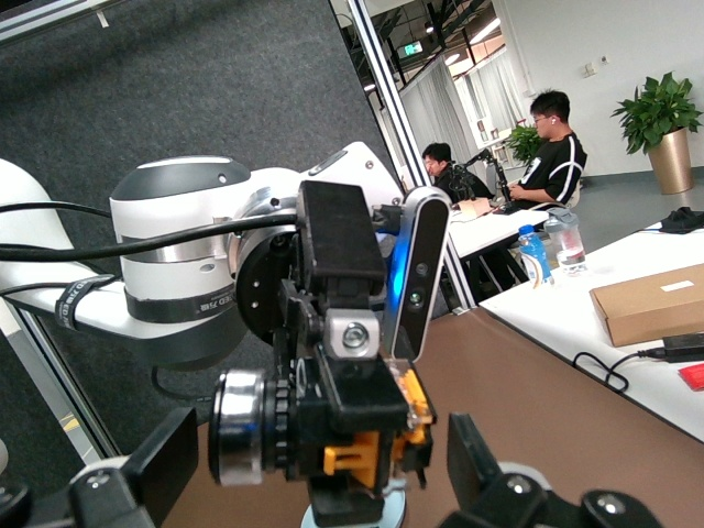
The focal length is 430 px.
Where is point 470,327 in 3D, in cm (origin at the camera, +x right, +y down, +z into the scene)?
(32.9, 17.4, 121.0)

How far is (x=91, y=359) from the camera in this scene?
1.26 m

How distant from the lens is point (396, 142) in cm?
128.1

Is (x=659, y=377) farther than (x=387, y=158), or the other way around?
(x=387, y=158)

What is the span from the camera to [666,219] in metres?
1.31

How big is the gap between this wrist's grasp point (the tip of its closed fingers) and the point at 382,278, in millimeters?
59

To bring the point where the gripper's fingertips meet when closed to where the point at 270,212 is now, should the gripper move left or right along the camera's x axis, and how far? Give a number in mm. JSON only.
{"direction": "left", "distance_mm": 42}

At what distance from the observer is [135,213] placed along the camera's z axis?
29.6cm

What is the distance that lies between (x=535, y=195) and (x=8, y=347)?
273.5 centimetres

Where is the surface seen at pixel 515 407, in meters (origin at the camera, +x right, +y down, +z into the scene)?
(0.307, 0.270, 0.808)

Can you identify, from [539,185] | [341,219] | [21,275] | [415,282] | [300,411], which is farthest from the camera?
[539,185]

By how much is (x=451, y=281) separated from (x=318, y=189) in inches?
45.97

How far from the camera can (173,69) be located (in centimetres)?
118.7

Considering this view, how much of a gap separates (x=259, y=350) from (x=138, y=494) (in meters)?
1.25

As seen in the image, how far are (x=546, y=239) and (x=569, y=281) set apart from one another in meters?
0.19

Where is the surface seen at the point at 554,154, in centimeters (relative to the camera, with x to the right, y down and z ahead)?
(132.4, -73.7, 279.7)

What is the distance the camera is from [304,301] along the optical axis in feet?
0.58

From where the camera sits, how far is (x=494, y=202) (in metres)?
2.62

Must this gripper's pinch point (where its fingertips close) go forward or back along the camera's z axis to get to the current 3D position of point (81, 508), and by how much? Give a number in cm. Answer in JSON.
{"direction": "back", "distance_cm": 6.8}

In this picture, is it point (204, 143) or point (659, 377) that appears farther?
point (204, 143)

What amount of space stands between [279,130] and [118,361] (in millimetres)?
847

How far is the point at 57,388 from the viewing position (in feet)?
3.89

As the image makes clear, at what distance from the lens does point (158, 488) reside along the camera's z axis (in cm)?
11.9

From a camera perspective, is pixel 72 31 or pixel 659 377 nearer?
pixel 659 377

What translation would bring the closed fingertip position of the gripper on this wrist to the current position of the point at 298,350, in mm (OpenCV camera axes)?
(-14, -23, 22)

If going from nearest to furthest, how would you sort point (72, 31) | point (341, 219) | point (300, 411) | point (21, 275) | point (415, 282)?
point (300, 411) < point (341, 219) < point (415, 282) < point (21, 275) < point (72, 31)

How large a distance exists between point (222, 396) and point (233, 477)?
0.094 ft
